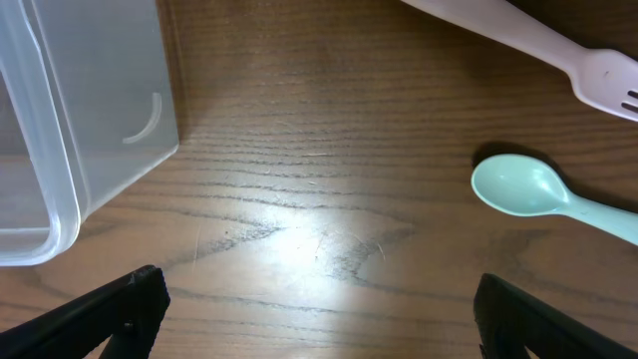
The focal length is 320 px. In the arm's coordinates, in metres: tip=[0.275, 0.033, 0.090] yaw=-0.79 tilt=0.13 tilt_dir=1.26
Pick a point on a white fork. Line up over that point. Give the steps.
White fork: pixel (601, 70)
Going straight down, the gripper lands at: (327, 184)
Error right in the picture ≈ 0.131 m
Error up in the picture ≈ 0.066 m
Picture right, in the arm's axes = (cos(yaw), sin(yaw)) = (cos(-0.79), sin(-0.79)) = (0.704, -0.710)
Picture up, in the arm's axes = (-sin(yaw), cos(yaw)) = (0.710, 0.704)
Move = error right × picture right + error up × picture up = 0.131 × (0.704, -0.710) + 0.066 × (0.710, 0.704) = (0.139, -0.047) m
Goal = tip + move = (0.275, 0.033) + (0.139, -0.047) = (0.414, -0.014) m
Length of the move = √(0.139² + (-0.047)²) = 0.147 m
Already lined up (within 0.02 m)? 0.147 ≥ 0.02, so no
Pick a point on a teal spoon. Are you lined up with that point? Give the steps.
Teal spoon: pixel (519, 185)
Going straight down, the gripper lands at: (327, 184)
Error right in the picture ≈ 0.105 m
Error up in the picture ≈ 0.005 m
Picture right, in the arm's axes = (cos(yaw), sin(yaw)) = (cos(-0.79), sin(-0.79)) = (0.704, -0.710)
Picture up, in the arm's axes = (-sin(yaw), cos(yaw)) = (0.710, 0.704)
Move = error right × picture right + error up × picture up = 0.105 × (0.704, -0.710) + 0.005 × (0.710, 0.704) = (0.077, -0.071) m
Goal = tip + move = (0.275, 0.033) + (0.077, -0.071) = (0.352, -0.038) m
Length of the move = √(0.077² + (-0.071)²) = 0.105 m
Lined up (within 0.02 m)? 0.105 ≥ 0.02, so no
